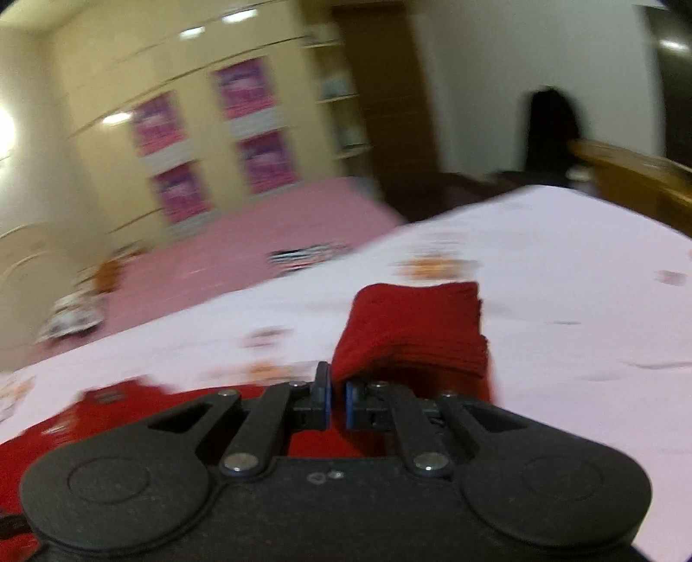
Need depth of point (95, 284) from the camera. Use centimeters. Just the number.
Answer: 156.2
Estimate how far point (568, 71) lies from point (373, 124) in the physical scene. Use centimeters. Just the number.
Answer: 188.1
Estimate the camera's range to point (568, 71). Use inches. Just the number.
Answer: 47.1
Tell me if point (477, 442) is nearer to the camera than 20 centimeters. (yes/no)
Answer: Yes
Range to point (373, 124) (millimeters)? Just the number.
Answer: 2723
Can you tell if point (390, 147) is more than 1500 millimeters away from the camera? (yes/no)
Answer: Yes
